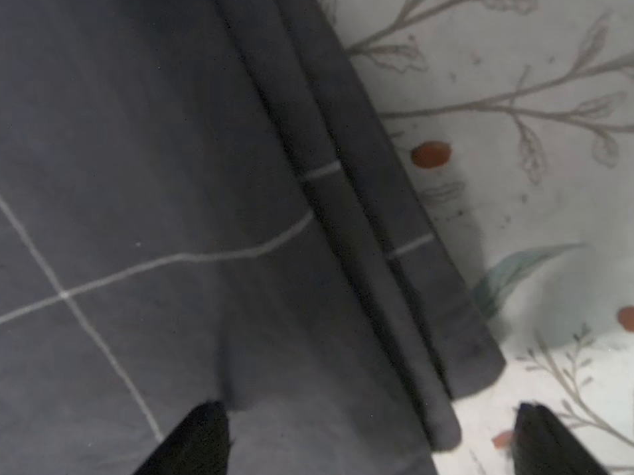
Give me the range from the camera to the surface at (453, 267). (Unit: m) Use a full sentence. The surface at (453, 267) has a depth from the camera of 0.098 meters.
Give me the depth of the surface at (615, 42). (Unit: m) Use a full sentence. From the viewpoint of this photo, the surface at (615, 42) is 0.070 meters away.
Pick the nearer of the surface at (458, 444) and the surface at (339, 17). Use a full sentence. Of the surface at (458, 444) and the surface at (339, 17), nearest the camera position is the surface at (339, 17).
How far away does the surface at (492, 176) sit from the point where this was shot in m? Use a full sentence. From the viewpoint of this photo, the surface at (492, 176) is 0.087 meters away.
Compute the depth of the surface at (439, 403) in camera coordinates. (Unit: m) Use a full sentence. The surface at (439, 403) lies at roughly 0.116 meters from the camera.
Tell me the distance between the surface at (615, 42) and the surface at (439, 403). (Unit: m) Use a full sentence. Going straight from the surface at (615, 42) to the surface at (439, 403) covers 0.087 meters.
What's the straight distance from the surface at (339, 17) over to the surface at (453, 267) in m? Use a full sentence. The surface at (339, 17) and the surface at (453, 267) are 0.055 meters apart.
